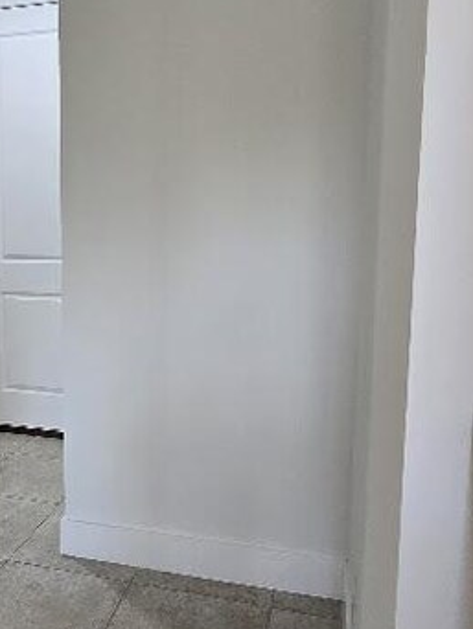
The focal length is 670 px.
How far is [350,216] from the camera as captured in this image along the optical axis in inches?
79.9

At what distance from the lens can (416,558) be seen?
0.89 metres

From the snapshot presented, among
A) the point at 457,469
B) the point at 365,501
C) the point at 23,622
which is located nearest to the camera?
the point at 457,469

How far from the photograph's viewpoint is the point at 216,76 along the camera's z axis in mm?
1998

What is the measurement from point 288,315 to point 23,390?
2019 mm

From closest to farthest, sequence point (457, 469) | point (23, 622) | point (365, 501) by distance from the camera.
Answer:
point (457, 469) → point (365, 501) → point (23, 622)

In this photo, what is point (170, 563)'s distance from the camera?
2264 millimetres

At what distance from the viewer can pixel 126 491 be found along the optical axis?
7.43 ft

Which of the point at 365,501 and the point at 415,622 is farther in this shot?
the point at 365,501

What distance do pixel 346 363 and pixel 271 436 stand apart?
33 centimetres

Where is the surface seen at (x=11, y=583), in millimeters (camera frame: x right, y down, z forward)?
(-752, 888, 2143)

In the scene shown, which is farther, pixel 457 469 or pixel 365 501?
pixel 365 501

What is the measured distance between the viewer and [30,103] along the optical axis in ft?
10.8

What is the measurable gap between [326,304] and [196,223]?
1.54 ft

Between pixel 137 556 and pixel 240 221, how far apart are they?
1186 mm

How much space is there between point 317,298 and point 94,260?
0.72 metres

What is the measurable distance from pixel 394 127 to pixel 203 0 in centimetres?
110

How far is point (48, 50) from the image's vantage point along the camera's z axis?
127 inches

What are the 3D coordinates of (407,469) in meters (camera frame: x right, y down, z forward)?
(0.20, 0.19, 0.88)

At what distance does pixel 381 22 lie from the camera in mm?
1555

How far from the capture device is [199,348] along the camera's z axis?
215 cm

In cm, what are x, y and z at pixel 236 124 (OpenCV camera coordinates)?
(-1, -58, 202)

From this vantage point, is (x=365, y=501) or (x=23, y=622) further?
(x=23, y=622)
